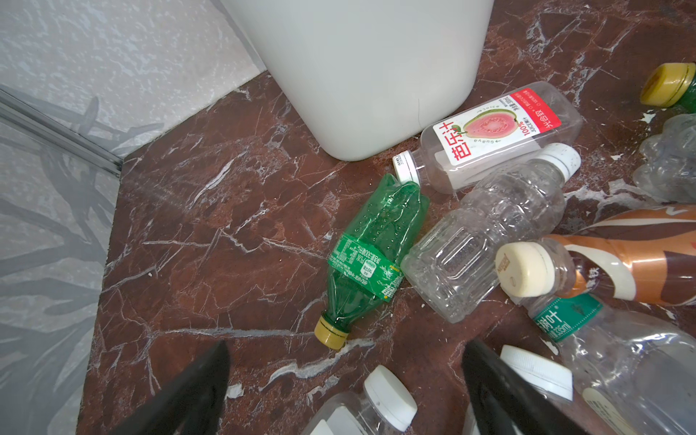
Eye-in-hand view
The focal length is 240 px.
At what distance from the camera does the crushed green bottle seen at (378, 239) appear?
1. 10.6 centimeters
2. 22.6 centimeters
2
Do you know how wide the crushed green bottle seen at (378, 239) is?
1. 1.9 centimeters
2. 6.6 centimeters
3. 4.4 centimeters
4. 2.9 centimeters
2
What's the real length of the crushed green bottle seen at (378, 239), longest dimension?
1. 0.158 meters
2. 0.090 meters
1
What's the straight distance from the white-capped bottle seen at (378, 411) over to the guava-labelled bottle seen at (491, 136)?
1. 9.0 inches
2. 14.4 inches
1
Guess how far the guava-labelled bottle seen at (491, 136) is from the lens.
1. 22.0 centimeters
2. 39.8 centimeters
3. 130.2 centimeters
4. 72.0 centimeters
1
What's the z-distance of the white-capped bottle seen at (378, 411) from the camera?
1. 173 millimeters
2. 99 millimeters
1
